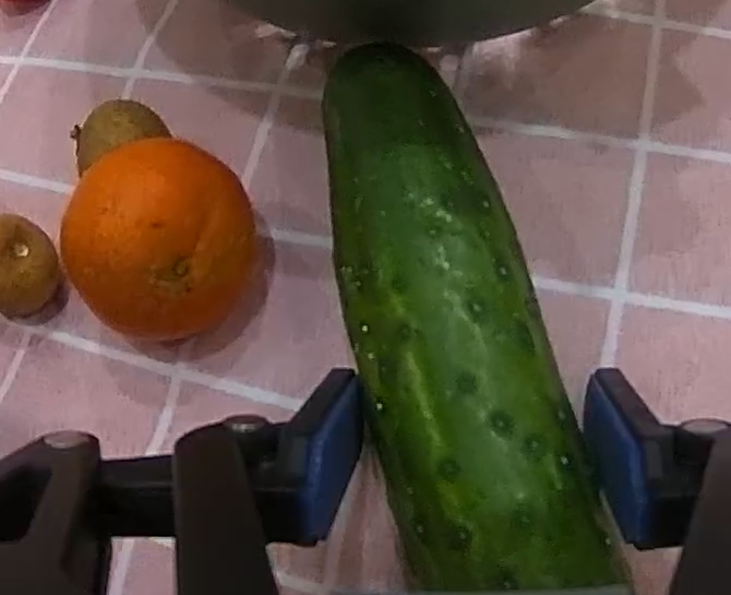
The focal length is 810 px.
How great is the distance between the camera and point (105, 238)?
0.519 ft

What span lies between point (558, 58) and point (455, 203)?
0.254ft

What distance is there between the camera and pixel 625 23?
196mm

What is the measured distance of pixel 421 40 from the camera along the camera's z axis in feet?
0.582

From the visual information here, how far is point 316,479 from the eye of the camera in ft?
0.348

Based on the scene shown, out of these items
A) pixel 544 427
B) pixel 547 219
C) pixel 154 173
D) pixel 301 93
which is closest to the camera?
pixel 544 427

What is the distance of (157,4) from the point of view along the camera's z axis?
0.753ft

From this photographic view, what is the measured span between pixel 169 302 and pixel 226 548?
9.8cm

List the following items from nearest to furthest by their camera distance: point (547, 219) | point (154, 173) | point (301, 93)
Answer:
point (154, 173) < point (547, 219) < point (301, 93)

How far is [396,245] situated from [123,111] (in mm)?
89

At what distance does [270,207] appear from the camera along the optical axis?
197 mm

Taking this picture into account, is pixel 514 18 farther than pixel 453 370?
Yes

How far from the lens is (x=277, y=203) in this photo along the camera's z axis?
197mm

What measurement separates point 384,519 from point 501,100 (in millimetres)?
103

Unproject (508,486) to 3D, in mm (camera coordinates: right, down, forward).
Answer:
(21, 28, 118)

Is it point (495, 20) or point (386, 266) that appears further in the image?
point (495, 20)

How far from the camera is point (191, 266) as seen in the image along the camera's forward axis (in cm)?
16.2

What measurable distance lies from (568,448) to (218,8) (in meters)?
0.165

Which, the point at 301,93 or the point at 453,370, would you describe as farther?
the point at 301,93

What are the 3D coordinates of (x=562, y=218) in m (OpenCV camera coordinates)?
(0.045, -0.018, 0.181)

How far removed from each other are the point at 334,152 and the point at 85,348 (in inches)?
3.24

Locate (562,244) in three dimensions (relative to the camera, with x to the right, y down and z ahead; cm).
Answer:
(4.4, -1.2, 17.9)

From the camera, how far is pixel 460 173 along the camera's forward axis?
0.478ft
